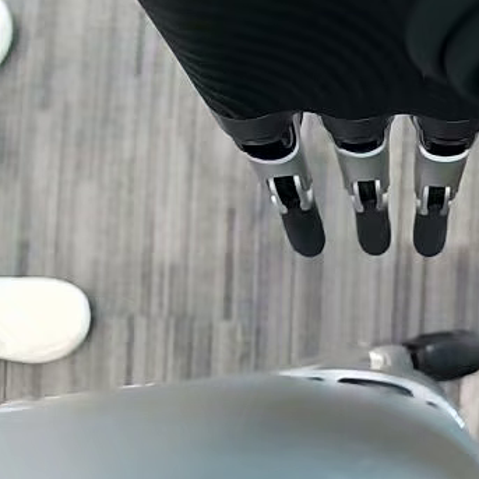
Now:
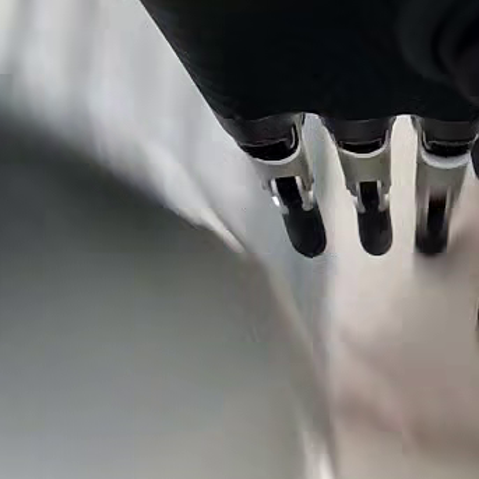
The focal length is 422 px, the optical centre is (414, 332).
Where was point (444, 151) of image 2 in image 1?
on the gripper
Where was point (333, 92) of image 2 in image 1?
on the gripper
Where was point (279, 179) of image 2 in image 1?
on the gripper
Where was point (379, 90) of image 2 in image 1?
on the gripper
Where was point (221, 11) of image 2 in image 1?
on the gripper
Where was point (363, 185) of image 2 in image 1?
on the gripper
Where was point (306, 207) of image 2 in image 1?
on the gripper
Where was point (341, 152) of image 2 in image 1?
on the gripper
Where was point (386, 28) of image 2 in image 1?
on the gripper
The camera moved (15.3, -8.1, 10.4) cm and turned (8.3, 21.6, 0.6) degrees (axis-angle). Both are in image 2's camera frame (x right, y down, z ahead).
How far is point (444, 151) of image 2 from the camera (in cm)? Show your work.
Match in image 1: it moves with the camera, so can't triangulate
Depth ~ 13.4 cm
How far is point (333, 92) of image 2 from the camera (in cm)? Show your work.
Match in image 1: it moves with the camera, so can't triangulate
Depth ~ 8.5 cm
